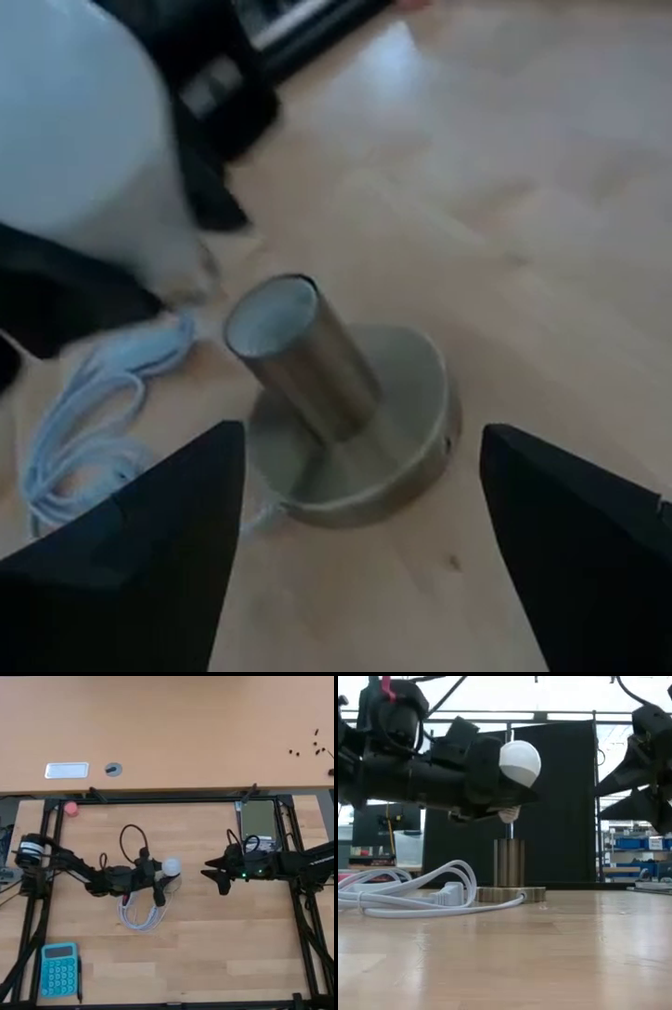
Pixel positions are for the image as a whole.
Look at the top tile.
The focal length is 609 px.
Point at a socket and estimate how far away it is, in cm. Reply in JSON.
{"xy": [346, 402], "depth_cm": 23.6}
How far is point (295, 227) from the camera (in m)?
0.414
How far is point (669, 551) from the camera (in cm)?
6.1
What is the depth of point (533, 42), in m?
0.419
